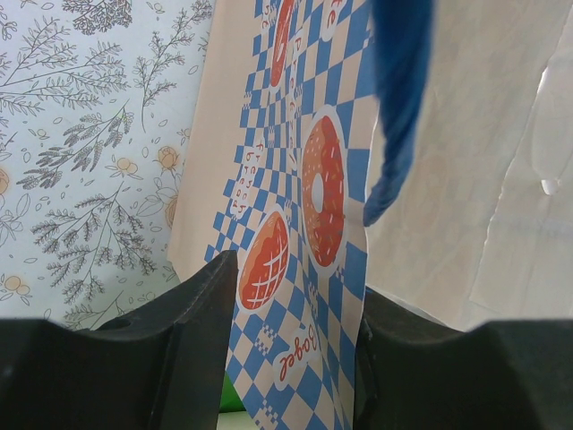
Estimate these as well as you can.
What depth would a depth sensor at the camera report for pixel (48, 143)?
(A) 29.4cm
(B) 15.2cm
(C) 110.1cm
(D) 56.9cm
(A)
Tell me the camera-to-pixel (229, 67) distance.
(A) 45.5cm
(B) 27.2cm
(B)
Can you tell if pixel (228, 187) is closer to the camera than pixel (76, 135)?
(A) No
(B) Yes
(B)
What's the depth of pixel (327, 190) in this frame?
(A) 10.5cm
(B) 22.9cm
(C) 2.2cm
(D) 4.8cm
(A)
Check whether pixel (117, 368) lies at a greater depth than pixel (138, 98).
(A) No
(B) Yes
(A)
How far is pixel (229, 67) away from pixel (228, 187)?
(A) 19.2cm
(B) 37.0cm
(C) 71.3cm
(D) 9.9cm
(D)
